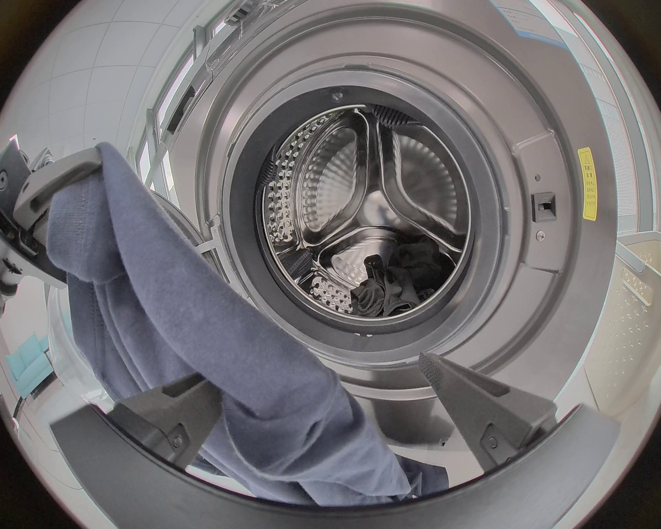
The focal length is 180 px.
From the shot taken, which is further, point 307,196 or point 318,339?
point 307,196

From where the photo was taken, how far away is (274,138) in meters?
0.186

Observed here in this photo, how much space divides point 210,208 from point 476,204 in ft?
1.091

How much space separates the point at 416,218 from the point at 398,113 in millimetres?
275

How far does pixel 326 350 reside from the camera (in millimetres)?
232

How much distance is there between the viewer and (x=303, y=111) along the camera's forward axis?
151mm

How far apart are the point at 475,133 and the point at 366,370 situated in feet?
0.874

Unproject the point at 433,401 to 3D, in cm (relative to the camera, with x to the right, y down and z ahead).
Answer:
(13.4, 18.0, 17.7)

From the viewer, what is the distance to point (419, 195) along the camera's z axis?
1.182 feet

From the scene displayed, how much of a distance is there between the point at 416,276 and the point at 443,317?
0.182 metres

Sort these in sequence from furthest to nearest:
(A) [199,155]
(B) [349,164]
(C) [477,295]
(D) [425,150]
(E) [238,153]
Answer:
(B) [349,164], (D) [425,150], (A) [199,155], (E) [238,153], (C) [477,295]

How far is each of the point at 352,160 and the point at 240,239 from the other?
33.0 centimetres

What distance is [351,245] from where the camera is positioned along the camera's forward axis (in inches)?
18.99

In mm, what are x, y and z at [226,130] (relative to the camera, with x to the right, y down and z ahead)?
(-135, -172, 176)

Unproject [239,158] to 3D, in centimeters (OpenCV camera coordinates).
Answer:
(-10.8, -12.3, 17.7)

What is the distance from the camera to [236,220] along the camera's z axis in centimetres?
23.4

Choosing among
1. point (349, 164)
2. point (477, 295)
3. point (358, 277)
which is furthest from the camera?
point (358, 277)

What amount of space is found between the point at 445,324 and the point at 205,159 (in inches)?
14.44

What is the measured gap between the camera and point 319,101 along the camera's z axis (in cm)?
13.3

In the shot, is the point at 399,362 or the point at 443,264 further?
the point at 443,264

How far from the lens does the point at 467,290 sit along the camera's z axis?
0.416ft

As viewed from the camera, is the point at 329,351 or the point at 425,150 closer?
the point at 329,351

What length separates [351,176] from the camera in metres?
0.414
